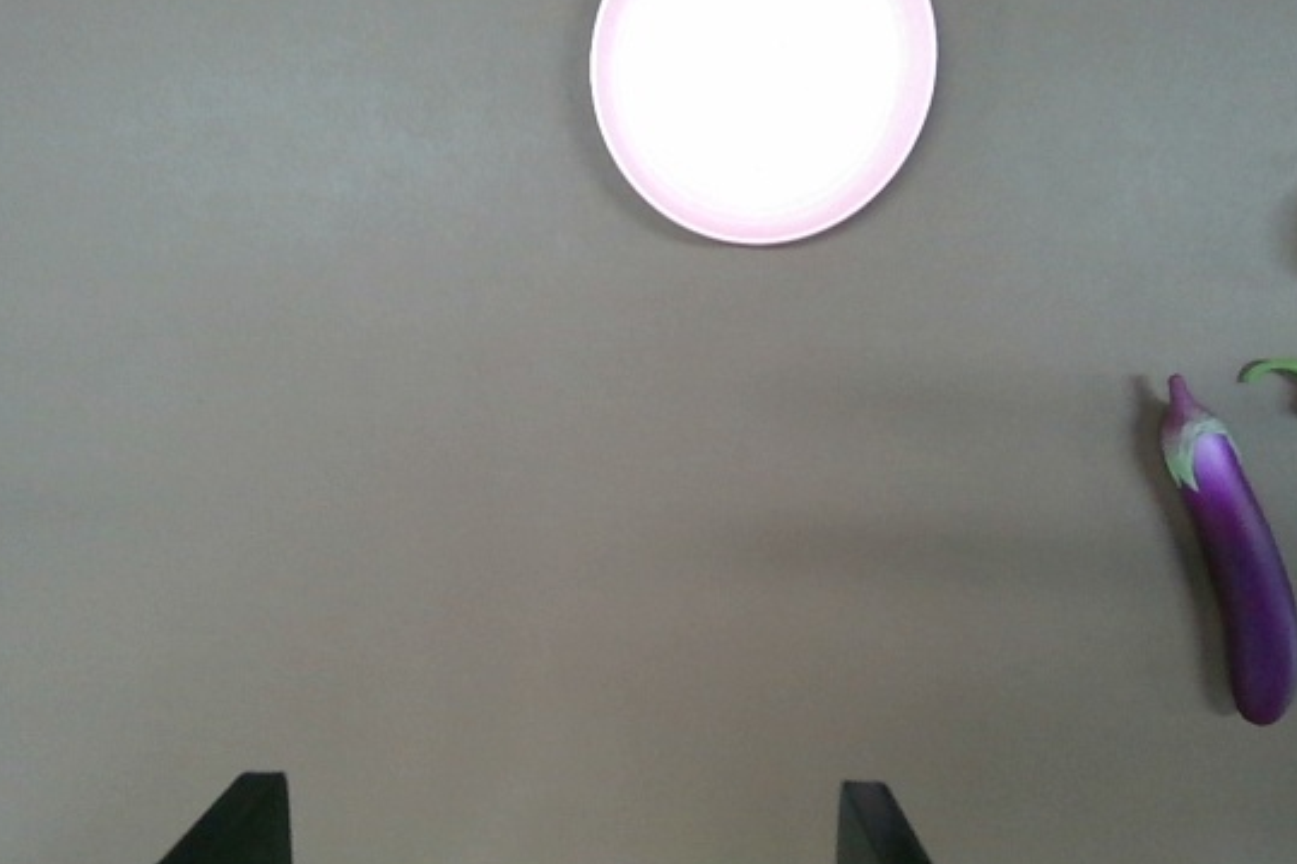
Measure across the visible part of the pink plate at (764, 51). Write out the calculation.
True size ~ 19.9 cm
Edges: (590, 69), (934, 69)
Size in the image = 934 - 590 = 344 px
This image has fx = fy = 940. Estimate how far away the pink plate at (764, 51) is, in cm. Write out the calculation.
Distance from the camera = focal length * true size / size in the image = 940 * 19.9 / 344 = 54.4 cm
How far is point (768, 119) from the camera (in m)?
0.556
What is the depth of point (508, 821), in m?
0.684
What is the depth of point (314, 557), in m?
0.643
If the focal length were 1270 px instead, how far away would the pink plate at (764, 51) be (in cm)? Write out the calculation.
Distance from the camera = focal length * true size / size in the image = 1270 * 19.9 / 344 = 73.5 cm
